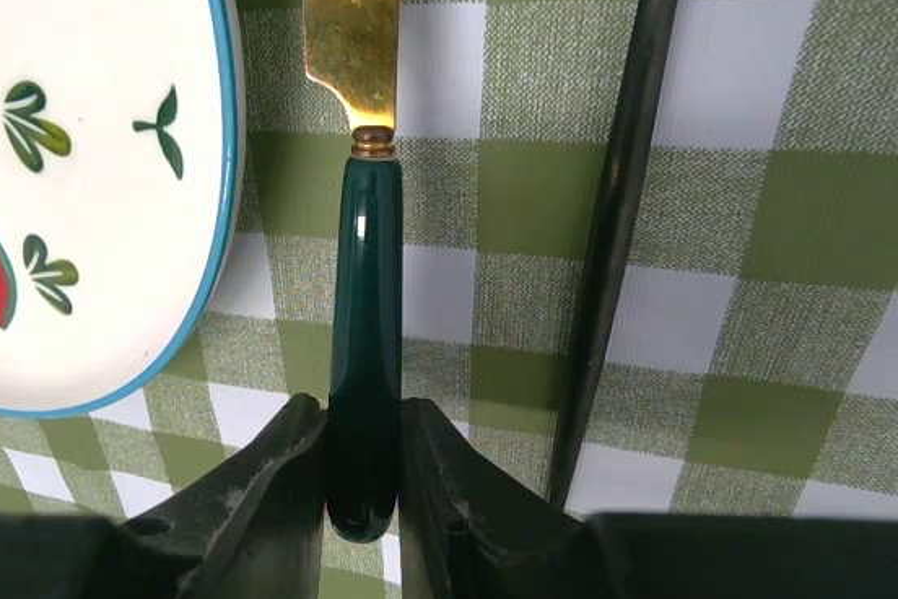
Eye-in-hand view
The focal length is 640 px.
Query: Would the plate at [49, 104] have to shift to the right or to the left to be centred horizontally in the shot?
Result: right
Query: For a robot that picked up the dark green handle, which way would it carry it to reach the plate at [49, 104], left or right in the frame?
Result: left
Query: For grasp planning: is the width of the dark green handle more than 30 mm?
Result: no
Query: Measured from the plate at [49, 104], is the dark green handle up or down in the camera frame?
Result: down
